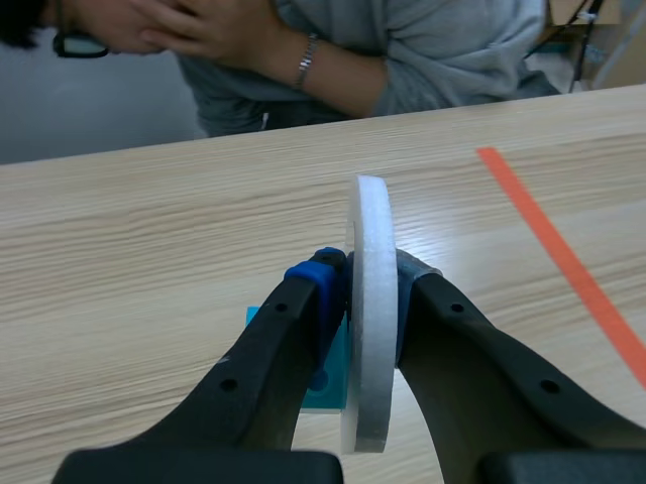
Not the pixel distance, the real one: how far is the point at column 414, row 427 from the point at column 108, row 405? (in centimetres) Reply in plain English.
roughly 17.1 cm
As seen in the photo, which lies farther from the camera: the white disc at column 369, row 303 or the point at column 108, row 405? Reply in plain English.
My answer is the point at column 108, row 405.
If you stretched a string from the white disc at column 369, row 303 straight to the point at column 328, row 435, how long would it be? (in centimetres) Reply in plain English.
Just about 13.8 cm.
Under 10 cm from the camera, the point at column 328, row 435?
No.
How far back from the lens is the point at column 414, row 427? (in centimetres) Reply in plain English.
Maybe 22.0 cm.
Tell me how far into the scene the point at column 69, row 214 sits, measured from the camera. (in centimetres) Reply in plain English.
29.6 cm.
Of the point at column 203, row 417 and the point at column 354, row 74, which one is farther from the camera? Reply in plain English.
It's the point at column 354, row 74.
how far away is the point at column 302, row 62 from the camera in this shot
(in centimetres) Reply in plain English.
Looks like 43.7 cm.
